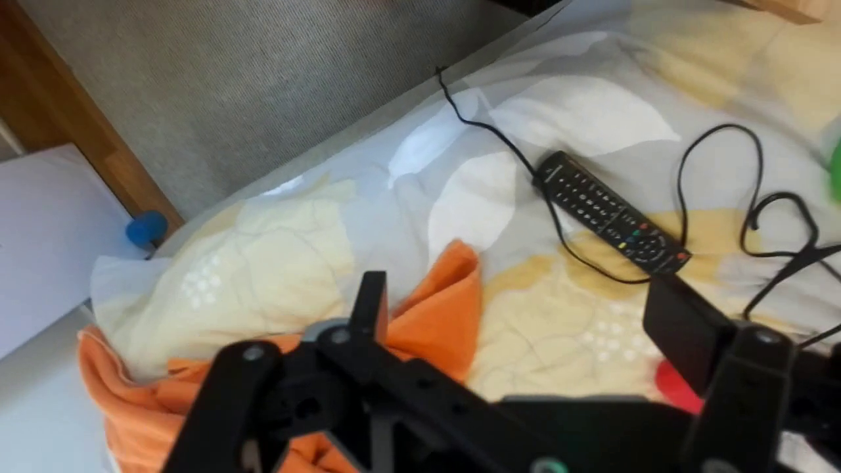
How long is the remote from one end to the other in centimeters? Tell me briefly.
21.1 cm or so.
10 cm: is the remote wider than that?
nope
